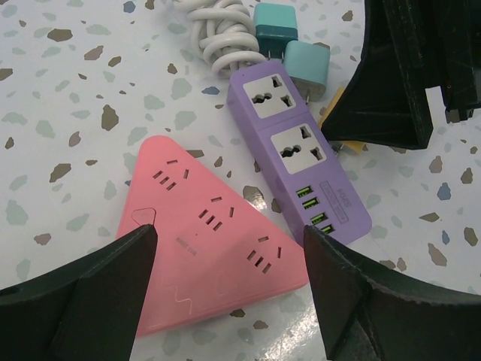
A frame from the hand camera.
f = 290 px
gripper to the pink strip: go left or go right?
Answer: Pretty sure it's left.
